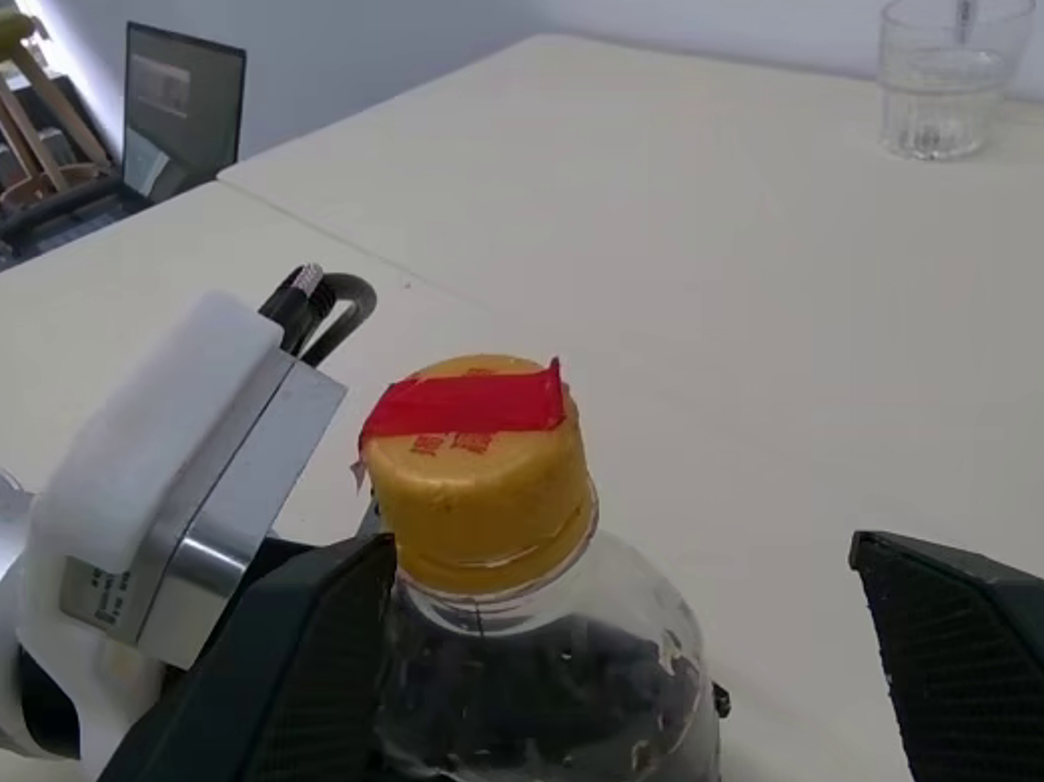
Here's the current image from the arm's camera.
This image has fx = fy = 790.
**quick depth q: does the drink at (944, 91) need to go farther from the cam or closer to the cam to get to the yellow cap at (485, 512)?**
Closer.

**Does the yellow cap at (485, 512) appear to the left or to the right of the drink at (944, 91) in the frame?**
Left.

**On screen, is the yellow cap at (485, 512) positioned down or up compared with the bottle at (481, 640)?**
Up.

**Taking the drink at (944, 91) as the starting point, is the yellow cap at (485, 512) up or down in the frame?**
Down.

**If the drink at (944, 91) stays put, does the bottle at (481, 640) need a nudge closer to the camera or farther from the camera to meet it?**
Farther.

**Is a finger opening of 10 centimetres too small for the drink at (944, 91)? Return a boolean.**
False

